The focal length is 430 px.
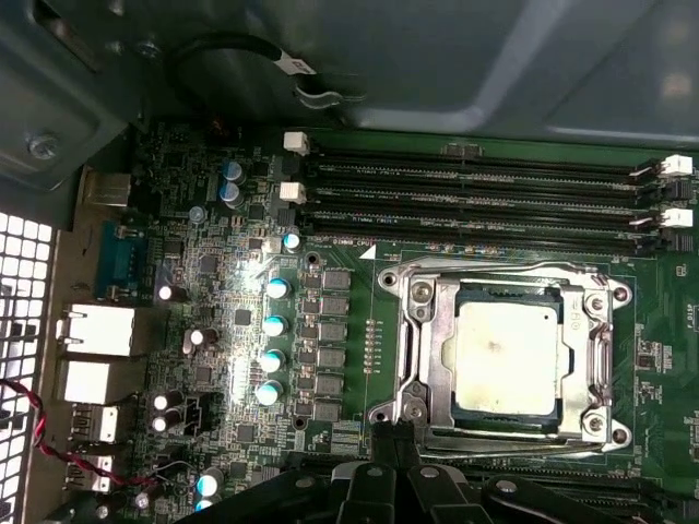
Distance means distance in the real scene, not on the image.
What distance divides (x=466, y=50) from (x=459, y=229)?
0.221 feet

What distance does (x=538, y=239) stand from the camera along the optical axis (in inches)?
6.92

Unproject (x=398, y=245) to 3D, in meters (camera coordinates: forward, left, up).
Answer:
(0.179, -0.021, 0.010)

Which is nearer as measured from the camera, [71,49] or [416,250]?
[71,49]

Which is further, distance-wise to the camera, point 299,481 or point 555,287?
point 555,287

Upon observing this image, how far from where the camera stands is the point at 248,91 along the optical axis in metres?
0.162

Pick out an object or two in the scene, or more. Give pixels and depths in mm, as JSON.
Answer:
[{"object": "motherboard", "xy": [220, 329], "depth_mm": 178}, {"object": "cpu cover", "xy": [505, 280], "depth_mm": 174}]

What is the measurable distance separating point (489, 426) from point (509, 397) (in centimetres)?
1.5

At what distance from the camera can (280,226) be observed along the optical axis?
0.165m

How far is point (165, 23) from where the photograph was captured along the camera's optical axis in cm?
12.4

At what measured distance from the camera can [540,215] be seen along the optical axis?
177 mm

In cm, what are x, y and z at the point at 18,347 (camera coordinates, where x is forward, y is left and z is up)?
(13.4, 10.3, -2.4)

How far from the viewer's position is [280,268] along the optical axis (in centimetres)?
18.0

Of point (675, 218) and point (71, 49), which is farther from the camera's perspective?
point (675, 218)

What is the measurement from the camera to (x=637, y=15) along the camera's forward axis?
10.9 cm

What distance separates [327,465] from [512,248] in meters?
0.114

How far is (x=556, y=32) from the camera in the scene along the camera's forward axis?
0.118 meters

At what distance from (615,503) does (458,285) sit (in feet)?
0.336
